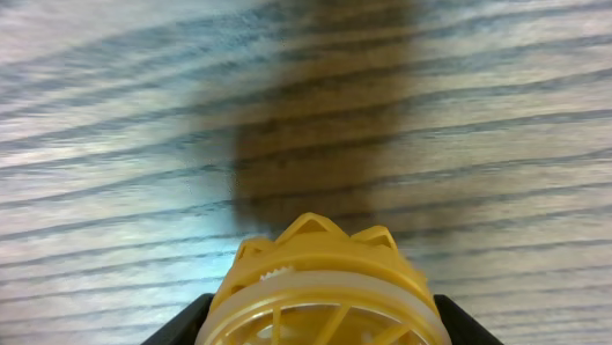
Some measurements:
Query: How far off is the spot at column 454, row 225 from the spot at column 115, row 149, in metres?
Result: 0.094 m
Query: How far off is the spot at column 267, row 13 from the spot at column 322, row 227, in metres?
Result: 0.049 m
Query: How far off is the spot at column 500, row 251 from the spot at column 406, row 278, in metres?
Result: 0.052 m
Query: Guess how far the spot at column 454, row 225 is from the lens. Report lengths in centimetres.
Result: 10.5 cm
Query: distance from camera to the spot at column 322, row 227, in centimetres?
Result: 8.6 cm
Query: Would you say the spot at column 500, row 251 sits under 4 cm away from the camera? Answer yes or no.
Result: no
